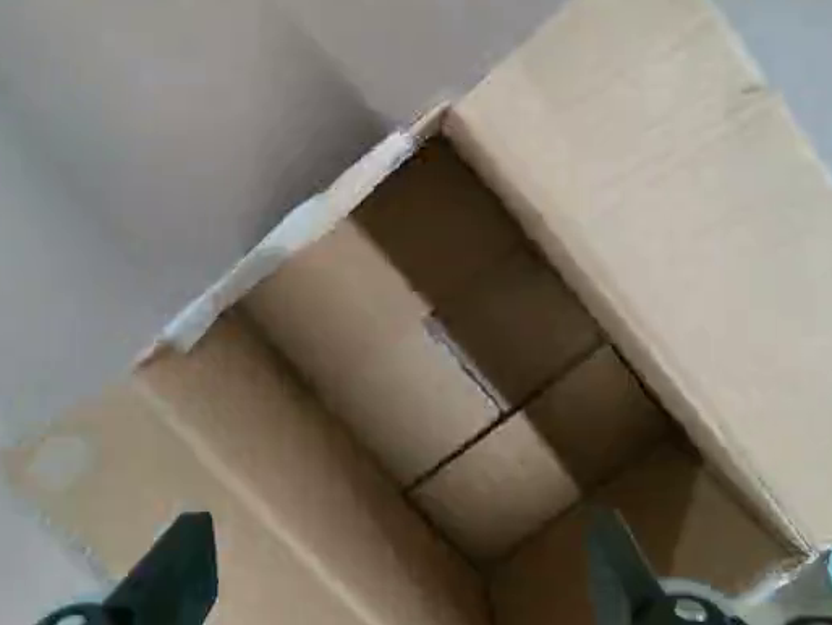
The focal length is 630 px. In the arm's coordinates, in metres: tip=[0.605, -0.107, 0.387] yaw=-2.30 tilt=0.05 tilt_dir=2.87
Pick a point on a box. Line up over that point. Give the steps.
Box: at (594, 287)
Going straight down, the gripper lands at: (422, 287)
Offset right in the picture ≈ 0.099 m
Offset up in the picture ≈ 0.024 m
Picture right, in the arm's axes = (cos(yaw), sin(yaw)) = (cos(-2.30), sin(-2.30)) = (-0.666, -0.746)
Picture up, in the arm's axes = (-sin(yaw), cos(yaw)) = (0.746, -0.666)
Move = offset right * picture right + offset up * picture up = 0.099 * (-0.666, -0.746) + 0.024 * (0.746, -0.666) = (-0.048, -0.090) m
Target = tip + move = (0.605, -0.107) + (-0.048, -0.090) = (0.557, -0.197) m
Length of the move = sqrt((-0.048)^2 + (-0.090)^2) = 0.102 m
Lined up before moving (within 0.02 m)? 0.102 >= 0.02, so no
